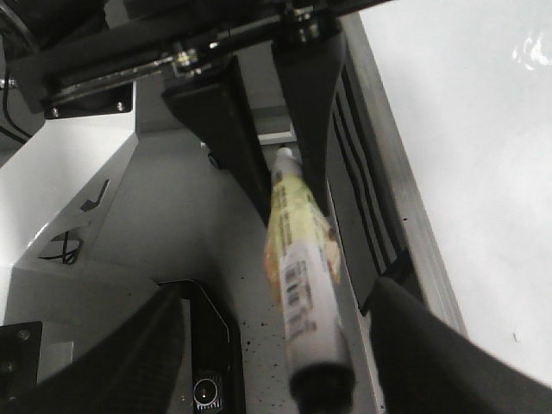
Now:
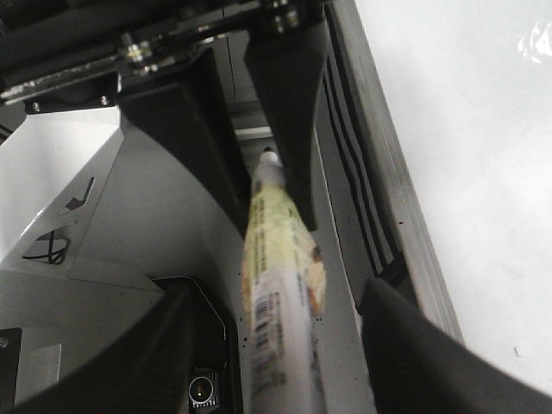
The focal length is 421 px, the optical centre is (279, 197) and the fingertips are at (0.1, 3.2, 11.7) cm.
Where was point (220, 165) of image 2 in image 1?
[252, 156]
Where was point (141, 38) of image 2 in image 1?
[189, 46]
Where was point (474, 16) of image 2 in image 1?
[472, 27]
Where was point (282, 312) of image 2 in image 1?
[309, 275]
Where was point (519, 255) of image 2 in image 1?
[517, 248]
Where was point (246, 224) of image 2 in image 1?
[269, 210]
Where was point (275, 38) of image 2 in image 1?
[299, 46]
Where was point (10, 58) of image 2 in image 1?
[73, 63]
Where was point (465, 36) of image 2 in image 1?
[463, 46]
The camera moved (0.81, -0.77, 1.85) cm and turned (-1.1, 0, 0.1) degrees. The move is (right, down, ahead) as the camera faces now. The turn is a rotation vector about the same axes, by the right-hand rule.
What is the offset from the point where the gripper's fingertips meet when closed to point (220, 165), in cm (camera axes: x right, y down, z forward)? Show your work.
Same point in image 1: (252, 156)
Lens distortion: small
With the camera's turn undone = (252, 156) rotated by (1.1, 0, -0.1) degrees = (252, 148)
Parallax in x = 252 - 220 = 32 px
Pixels from centre = 252 - 279 = -27 px
Depth = (focal length * move right - pixels from centre * move ahead) / parallax = (421 * 0.81 - (-27) * 1.85) / 32 = (341.01 - (-49.95)) / 32 = 390.96 / 32 = 12.2 cm
Right of the camera = (x - centre x) * depth / focal length = (220 - 279) * 12.2 / 421 = -1.7 cm
Down from the camera = (y - centre y) * depth / focal length = (165 - 197) * 12.2 / 421 = -0.9 cm
From the fingertips = (right, down, depth) - fingertips = (-1.7, -0.9, 12.2) - (0.1, 3.2, 11.7) = (-1.8, -4.1, 0.5) cm
Would the fingertips close on that exact spot? no
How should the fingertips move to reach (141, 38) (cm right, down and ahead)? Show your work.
Same point in image 1: (189, 46)
Lens distortion: small
With the camera's turn undone = (189, 46) rotated by (1.1, 0, -0.1) degrees = (188, 37)
Parallax in x = 188 - 141 = 47 px
Pixels from centre = 188 - 279 = -91 px
Depth = (focal length * move right - pixels from centre * move ahead) / parallax = (421 * 0.81 - (-91) * 1.85) / 47 = (341.01 - (-168.35)) / 47 = 509.36 / 47 = 10.8 cm
Right of the camera = (x - centre x) * depth / focal length = (141 - 279) * 10.8 / 421 = -3.5 cm
Down from the camera = (y - centre y) * depth / focal length = (38 - 197) * 10.8 / 421 = -4.1 cm
From the fingertips = (right, down, depth) - fingertips = (-3.5, -4.1, 10.8) - (0.1, 3.2, 11.7) = (-3.6, -7.3, -0.9) cm
Would the fingertips close on that exact spot? no
